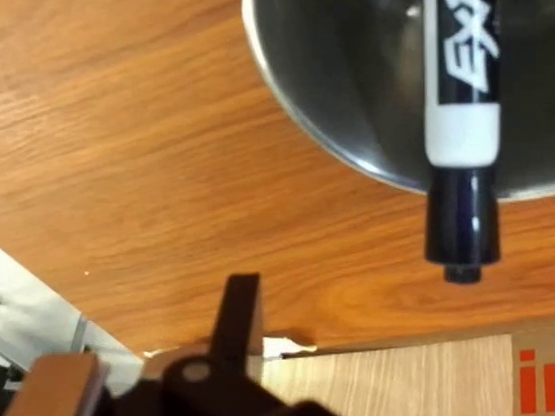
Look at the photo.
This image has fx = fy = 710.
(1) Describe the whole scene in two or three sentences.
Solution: A black and white marker is seen in front of a round, shiny metal container on a wooden surface with a visible grain. Dark gripper parts show at the lower left, and a lighter wood-like piece and some cardboard with red print are along the bottom edge.
(2) At what distance from the camera does the pot at (x=334, y=59) appear?
Solution: 19.2 centimetres.
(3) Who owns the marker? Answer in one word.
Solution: Unknown
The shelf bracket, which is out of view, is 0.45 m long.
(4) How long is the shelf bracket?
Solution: The shelf bracket is 0.45 m long.
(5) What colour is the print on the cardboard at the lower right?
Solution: The print on the cardboard is red.
(6) How far does point (x=137, y=117) lie from the point of view of this shot?
Solution: 29.0 centimetres.
